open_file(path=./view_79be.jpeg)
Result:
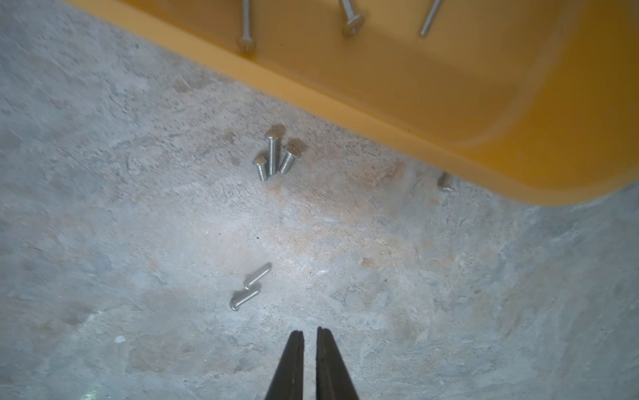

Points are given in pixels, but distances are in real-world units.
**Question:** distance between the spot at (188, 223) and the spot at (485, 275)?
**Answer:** A string stretched from the spot at (188, 223) to the spot at (485, 275) would measure 22 centimeters.

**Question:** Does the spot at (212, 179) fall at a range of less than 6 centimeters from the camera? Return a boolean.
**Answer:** False

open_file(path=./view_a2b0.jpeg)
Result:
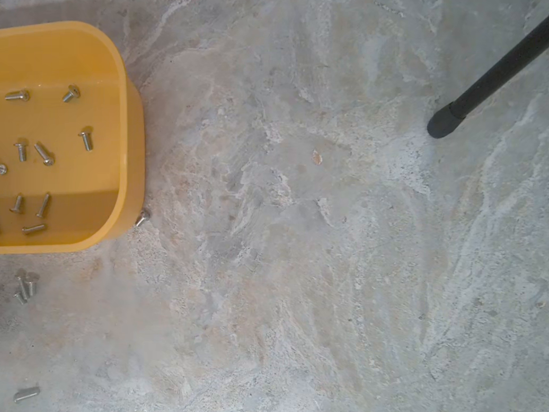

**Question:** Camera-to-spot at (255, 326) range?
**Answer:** From the look of it, the spot at (255, 326) is 31 centimeters from the camera.

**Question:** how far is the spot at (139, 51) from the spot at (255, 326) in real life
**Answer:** Straight-line distance, the spot at (255, 326) to the spot at (139, 51): 26 centimeters.

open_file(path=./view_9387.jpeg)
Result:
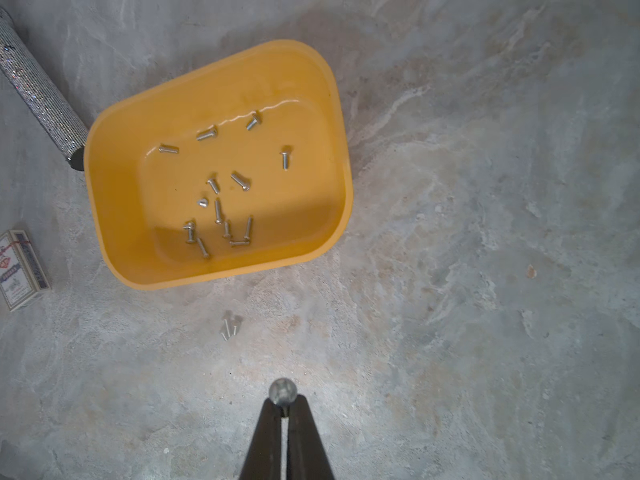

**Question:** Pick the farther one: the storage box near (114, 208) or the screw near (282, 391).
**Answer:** In terms of distance to the camera, between the storage box near (114, 208) and the screw near (282, 391) the larger belongs to the storage box.

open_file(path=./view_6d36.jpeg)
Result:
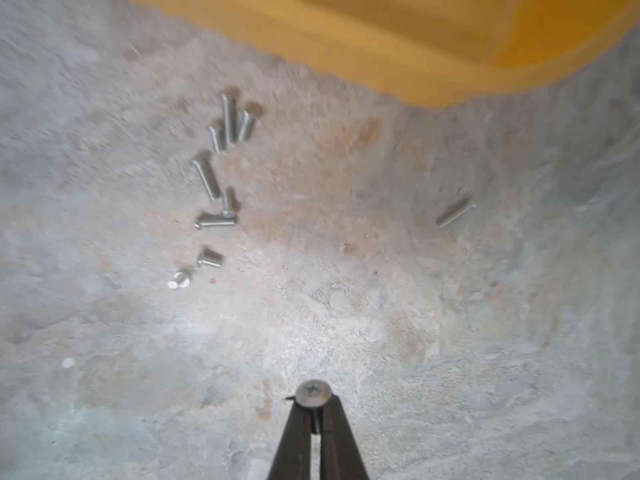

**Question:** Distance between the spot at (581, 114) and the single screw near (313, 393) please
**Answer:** The direct distance between the spot at (581, 114) and the single screw near (313, 393) works out to 20 centimeters.

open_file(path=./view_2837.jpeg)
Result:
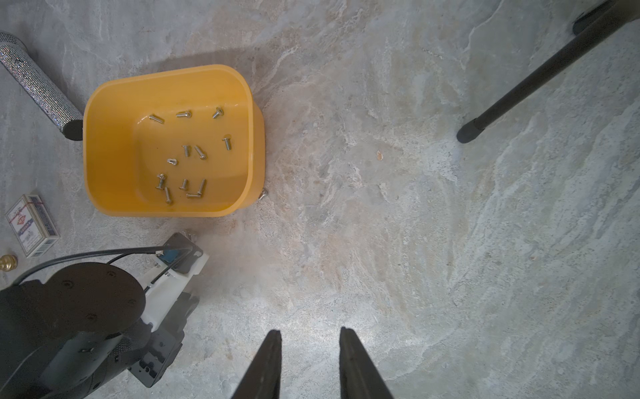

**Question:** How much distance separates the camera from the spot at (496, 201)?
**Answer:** The spot at (496, 201) sits 26 centimeters from the camera.

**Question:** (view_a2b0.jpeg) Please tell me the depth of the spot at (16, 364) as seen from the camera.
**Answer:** Seen from the camera, the spot at (16, 364) lies at a depth of 31 centimeters.

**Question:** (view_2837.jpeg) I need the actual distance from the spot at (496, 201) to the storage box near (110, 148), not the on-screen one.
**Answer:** distance from the spot at (496, 201) to the storage box near (110, 148) is roughly 52 centimeters

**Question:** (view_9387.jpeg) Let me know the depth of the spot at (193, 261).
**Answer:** Looking through the camera, the spot at (193, 261) is about 30 centimeters away.

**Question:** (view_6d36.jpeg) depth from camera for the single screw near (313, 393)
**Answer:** Along the camera's viewing axis, the single screw near (313, 393) is 9 centimeters out.

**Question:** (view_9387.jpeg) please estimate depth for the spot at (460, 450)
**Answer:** The camera sees the spot at (460, 450) at a depth of 28 centimeters.

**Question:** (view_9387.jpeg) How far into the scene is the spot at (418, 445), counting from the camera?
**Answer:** The distance from the camera to the spot at (418, 445) is 28 centimeters.

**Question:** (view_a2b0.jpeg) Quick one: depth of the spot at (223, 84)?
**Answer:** Along the camera's viewing axis, the spot at (223, 84) is 33 centimeters out.

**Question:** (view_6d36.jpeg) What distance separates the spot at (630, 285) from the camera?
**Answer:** The spot at (630, 285) sits 17 centimeters from the camera.

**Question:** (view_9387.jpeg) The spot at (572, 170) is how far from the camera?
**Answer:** From the lens, the spot at (572, 170) is about 26 centimeters away.

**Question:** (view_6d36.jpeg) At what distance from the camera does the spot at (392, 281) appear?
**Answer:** From the look of it, the spot at (392, 281) is 17 centimeters from the camera.

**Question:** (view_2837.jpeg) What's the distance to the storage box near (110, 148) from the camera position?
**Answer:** The scene depth at the storage box near (110, 148) is 33 centimeters.

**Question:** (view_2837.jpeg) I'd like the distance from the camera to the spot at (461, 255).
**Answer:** The spot at (461, 255) lies at roughly 27 centimeters from the camera.

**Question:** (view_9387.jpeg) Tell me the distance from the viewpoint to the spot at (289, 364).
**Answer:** Relative to the camera, the spot at (289, 364) sits at a depth of 29 centimeters.

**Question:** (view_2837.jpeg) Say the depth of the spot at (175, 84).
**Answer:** The camera is separated from the spot at (175, 84) by 29 centimeters.

